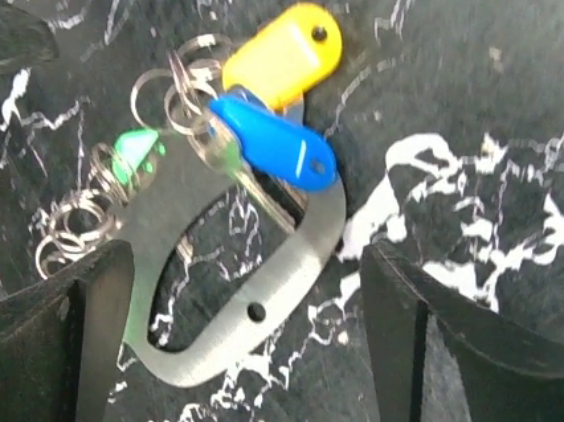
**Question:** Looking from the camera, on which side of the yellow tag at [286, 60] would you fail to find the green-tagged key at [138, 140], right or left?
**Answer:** Right.

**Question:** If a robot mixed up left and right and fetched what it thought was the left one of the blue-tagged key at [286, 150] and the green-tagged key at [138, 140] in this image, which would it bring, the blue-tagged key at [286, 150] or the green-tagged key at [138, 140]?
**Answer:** The blue-tagged key.

